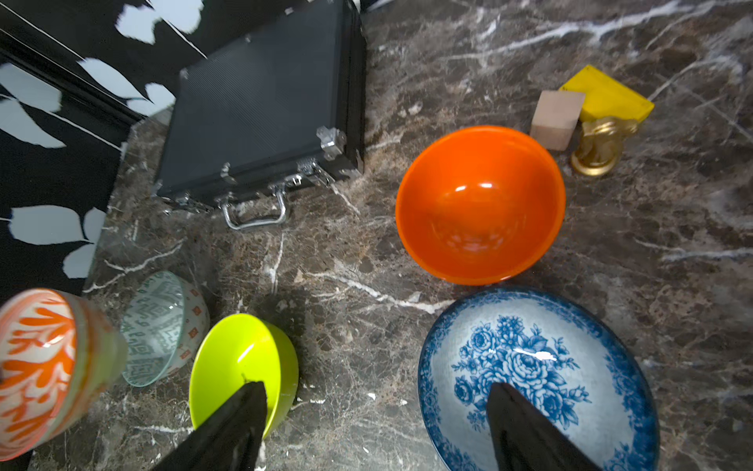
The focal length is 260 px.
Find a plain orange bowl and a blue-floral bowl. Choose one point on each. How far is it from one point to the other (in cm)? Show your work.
Plain orange bowl: at (479, 208), depth ≈ 22.0 cm
Blue-floral bowl: at (516, 336), depth ≈ 19.3 cm
Gap in the image plane ≈ 9.1 cm
Depth gap = 22.0 - 19.3 = 2.7 cm
Straight-line distance = √(gap in the image plane² + depth gap²) = √(9.1² + 2.7²) = 9.5 cm
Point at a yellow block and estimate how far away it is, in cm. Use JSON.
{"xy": [610, 99], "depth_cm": 20.7}
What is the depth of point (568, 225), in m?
0.210
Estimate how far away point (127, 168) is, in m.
0.554
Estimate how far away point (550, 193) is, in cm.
17.2
